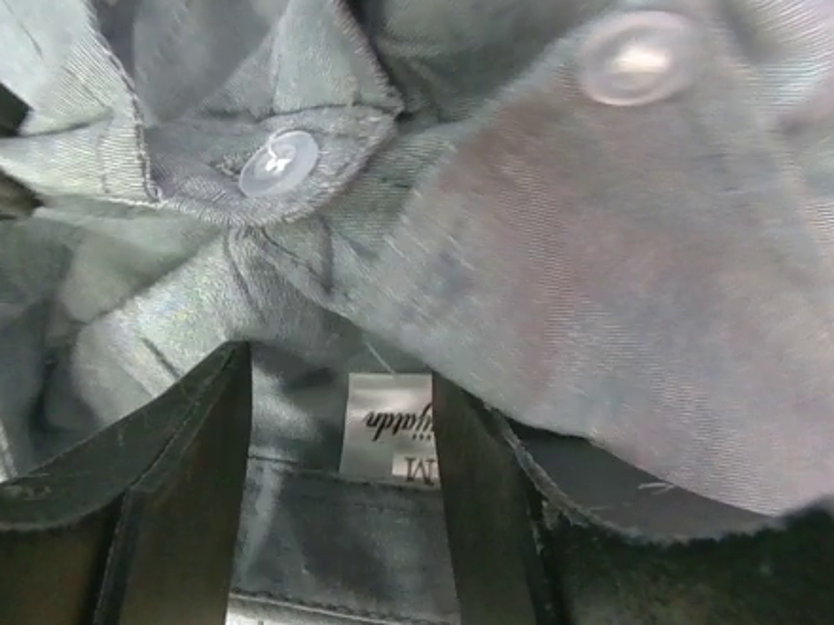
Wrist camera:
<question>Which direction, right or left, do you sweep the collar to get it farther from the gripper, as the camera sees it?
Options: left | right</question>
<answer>right</answer>
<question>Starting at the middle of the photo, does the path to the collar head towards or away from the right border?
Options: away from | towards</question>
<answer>towards</answer>
